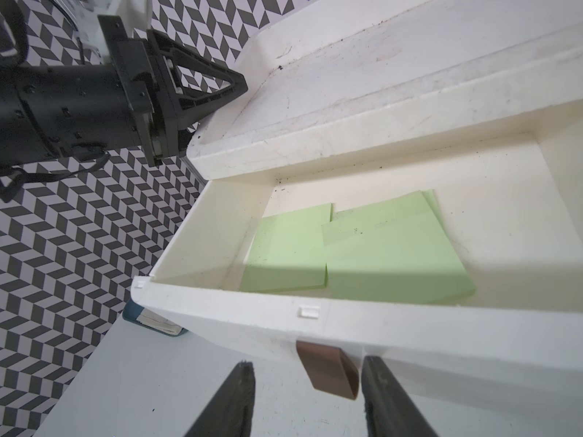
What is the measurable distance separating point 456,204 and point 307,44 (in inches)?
8.84

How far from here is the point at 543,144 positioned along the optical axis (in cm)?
15.7

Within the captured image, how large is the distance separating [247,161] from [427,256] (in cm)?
13.1

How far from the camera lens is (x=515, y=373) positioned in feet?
0.232

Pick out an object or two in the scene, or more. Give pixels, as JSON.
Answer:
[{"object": "brown handle", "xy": [328, 374]}]

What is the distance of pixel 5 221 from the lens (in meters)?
0.426

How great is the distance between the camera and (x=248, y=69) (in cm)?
27.9

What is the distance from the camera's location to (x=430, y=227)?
0.521 ft

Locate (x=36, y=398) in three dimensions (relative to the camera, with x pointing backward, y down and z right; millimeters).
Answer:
(-445, 323, -493)

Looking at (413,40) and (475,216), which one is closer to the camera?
(475,216)

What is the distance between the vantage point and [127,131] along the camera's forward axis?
0.610 feet

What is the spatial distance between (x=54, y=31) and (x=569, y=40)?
0.717m

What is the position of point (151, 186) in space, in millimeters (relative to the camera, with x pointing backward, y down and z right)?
(-660, -80, -385)

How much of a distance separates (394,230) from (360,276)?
38 mm

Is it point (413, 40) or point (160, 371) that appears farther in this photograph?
point (160, 371)

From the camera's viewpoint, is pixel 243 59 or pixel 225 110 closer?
pixel 225 110

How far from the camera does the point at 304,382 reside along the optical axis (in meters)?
0.287

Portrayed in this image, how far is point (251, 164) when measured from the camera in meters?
0.179
